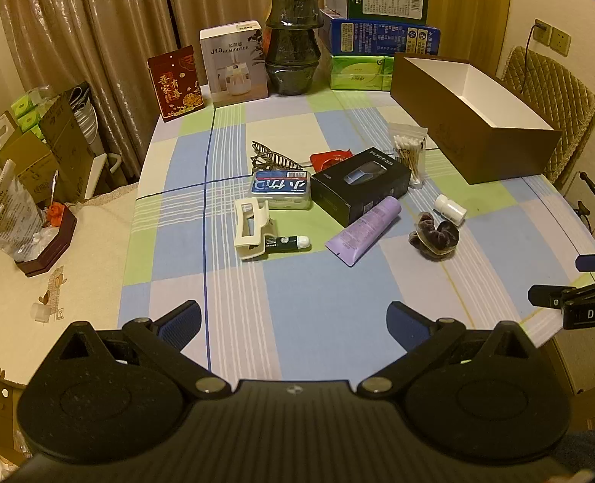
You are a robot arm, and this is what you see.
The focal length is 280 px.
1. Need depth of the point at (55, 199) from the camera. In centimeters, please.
80.3
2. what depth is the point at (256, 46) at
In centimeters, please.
50.9
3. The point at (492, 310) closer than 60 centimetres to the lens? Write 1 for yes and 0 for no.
1
